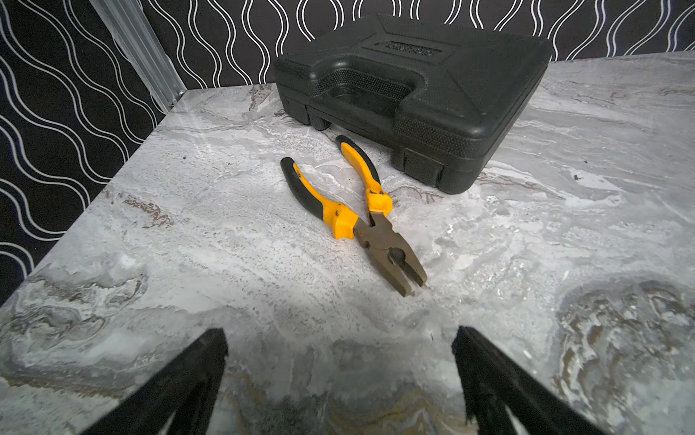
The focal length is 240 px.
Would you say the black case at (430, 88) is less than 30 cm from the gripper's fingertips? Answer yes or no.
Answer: yes
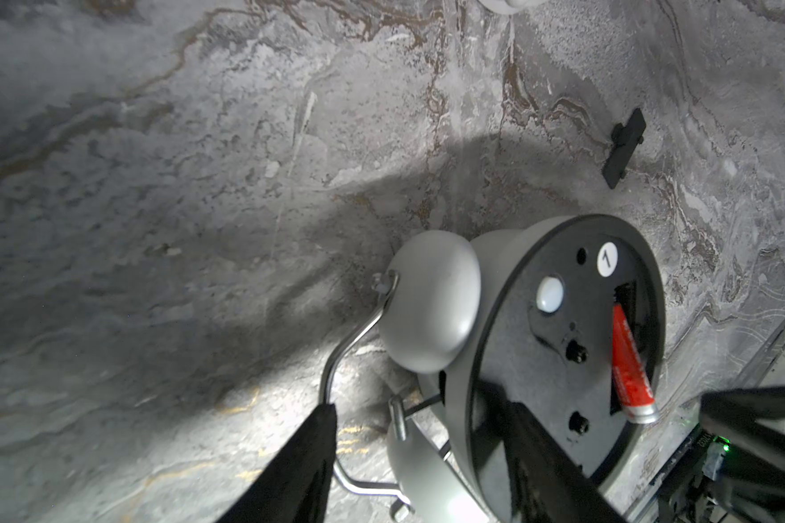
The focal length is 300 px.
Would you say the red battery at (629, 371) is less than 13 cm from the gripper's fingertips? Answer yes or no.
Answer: yes
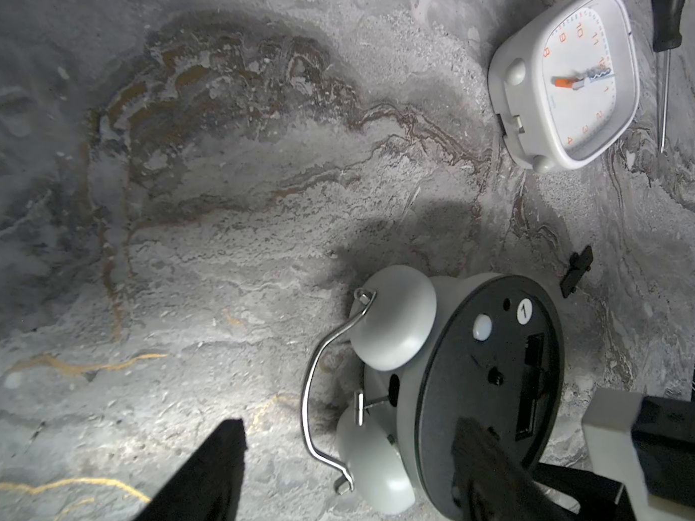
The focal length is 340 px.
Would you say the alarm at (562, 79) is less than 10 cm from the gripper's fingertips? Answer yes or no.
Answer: no
